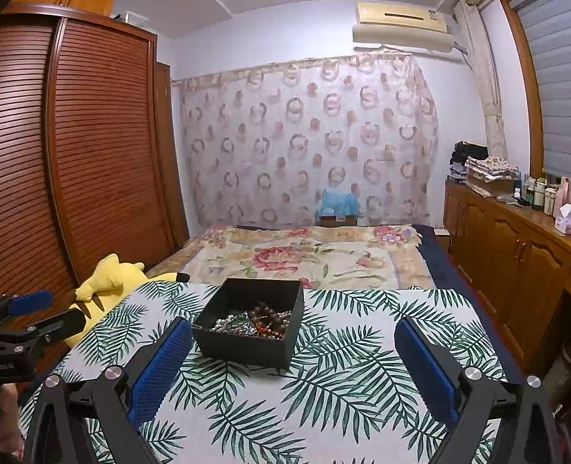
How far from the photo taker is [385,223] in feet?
6.907

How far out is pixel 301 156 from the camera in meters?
2.112

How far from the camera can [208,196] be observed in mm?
2391

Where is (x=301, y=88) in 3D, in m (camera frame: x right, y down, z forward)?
(0.125, -1.240, 1.912)

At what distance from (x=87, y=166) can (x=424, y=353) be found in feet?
4.058

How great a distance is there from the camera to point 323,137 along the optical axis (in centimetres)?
202.6

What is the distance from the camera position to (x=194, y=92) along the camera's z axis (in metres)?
2.063

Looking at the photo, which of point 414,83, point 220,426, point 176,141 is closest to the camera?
point 220,426

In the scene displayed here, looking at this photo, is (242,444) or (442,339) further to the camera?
(442,339)

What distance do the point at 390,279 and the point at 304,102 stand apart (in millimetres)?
1664

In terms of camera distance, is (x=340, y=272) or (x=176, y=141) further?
(x=176, y=141)

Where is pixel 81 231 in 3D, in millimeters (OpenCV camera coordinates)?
(-868, -22, 809)

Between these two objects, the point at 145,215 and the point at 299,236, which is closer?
the point at 145,215

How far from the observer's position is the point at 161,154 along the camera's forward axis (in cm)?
135.4

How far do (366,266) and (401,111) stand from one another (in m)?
1.497

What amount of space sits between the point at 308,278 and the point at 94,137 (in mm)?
1179

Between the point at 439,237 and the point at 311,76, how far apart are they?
1.761 meters

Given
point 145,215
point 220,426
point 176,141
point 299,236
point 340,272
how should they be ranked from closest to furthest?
point 220,426, point 340,272, point 145,215, point 299,236, point 176,141

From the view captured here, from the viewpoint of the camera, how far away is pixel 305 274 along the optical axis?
1083mm

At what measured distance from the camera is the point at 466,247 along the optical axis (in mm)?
1536

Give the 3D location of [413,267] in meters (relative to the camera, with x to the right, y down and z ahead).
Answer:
(0.575, 0.153, 1.021)

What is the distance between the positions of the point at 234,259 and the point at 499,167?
70.60 inches

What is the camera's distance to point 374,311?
370 mm
